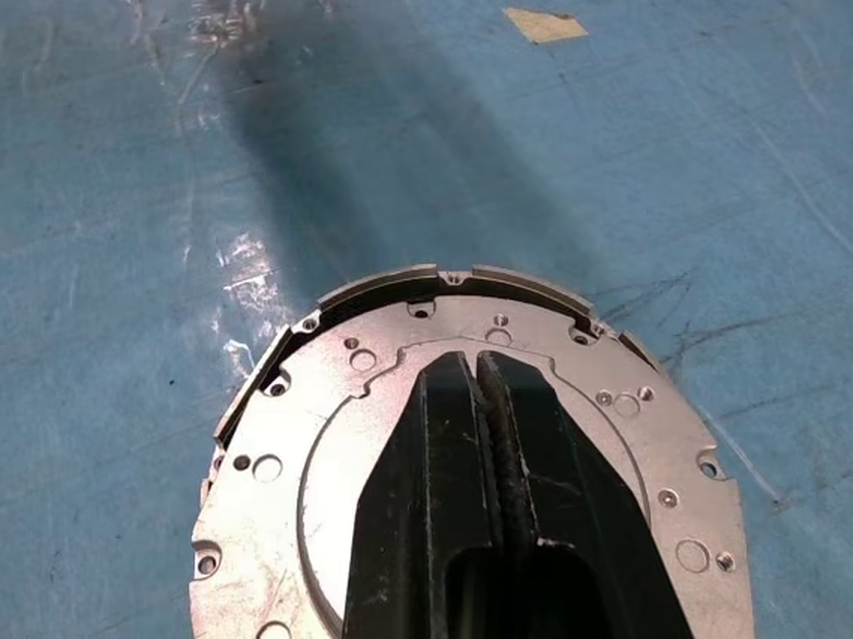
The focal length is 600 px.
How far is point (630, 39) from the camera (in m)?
0.23
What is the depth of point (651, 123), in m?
0.21
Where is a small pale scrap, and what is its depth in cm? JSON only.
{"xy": [546, 23], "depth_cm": 23.9}
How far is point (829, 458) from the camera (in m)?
0.14
